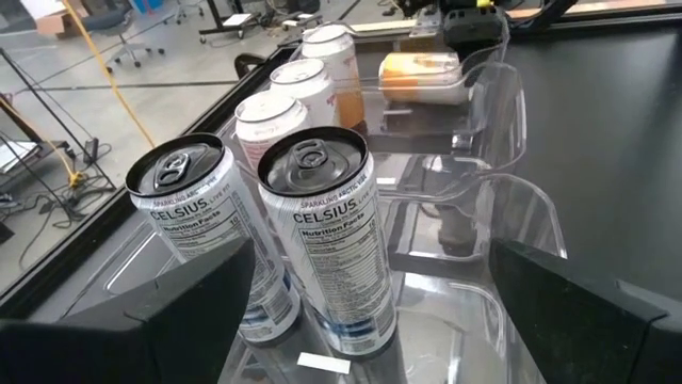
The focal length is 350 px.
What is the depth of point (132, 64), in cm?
418.6
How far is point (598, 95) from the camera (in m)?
0.432
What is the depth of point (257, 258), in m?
0.216
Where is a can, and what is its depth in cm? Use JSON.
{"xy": [318, 191], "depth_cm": 14.7}
